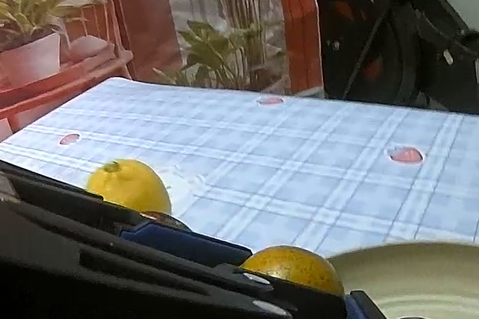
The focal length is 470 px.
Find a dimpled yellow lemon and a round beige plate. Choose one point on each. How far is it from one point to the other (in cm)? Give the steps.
Dimpled yellow lemon: at (125, 183), depth: about 24.4 cm
Round beige plate: at (476, 288), depth: about 19.1 cm
Gap in the image plane: about 17.9 cm
Depth gap = 24.4 - 19.1 = 5.3 cm
Straight-line distance = sqrt(gap in the image plane^2 + depth gap^2) = sqrt(17.9^2 + 5.3^2) = 18.7 cm
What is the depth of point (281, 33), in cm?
111.2
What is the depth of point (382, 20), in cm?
106.9
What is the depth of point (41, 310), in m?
0.06
